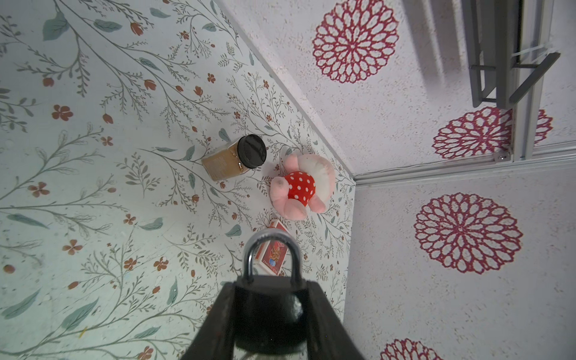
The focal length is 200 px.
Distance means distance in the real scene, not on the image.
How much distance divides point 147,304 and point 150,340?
0.041 m

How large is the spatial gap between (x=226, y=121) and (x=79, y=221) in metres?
0.246

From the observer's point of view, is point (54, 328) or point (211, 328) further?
point (54, 328)

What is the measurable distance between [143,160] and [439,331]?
0.715 m

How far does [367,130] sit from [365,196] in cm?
26.2

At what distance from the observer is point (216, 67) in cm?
37.5

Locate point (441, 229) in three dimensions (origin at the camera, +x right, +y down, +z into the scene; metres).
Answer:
(0.485, 0.138, 0.571)

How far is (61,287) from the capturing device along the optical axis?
20.3 centimetres

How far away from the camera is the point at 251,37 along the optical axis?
1.499ft

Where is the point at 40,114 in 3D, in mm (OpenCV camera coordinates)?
(-239, -62, 208)

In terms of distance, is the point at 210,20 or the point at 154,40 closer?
the point at 154,40

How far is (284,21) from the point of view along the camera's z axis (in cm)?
43.6

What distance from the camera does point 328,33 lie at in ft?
1.418

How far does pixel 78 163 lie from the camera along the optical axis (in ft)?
0.736

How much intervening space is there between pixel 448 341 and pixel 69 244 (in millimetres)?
733

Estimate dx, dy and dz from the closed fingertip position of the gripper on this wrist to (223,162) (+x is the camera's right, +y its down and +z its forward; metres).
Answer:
(-0.067, -0.072, 0.195)

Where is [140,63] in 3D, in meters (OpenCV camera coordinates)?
(-0.183, -0.152, 0.283)

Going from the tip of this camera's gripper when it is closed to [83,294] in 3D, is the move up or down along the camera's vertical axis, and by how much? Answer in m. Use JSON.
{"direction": "down", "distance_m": 0.065}

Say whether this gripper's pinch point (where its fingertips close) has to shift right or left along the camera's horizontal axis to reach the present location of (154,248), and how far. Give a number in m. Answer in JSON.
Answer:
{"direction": "left", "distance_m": 0.153}

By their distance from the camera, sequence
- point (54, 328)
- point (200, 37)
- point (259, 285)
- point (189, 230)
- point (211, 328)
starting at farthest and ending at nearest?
1. point (200, 37)
2. point (189, 230)
3. point (54, 328)
4. point (259, 285)
5. point (211, 328)

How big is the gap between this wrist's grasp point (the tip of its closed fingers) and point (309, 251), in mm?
438

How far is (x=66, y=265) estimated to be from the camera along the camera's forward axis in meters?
0.208

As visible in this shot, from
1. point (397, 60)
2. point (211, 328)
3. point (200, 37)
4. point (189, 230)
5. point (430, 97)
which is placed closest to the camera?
point (211, 328)

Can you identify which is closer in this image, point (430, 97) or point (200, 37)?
point (200, 37)

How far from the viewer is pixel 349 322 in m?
0.599

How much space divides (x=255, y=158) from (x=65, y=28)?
25.8 centimetres

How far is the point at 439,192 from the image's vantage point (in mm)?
614
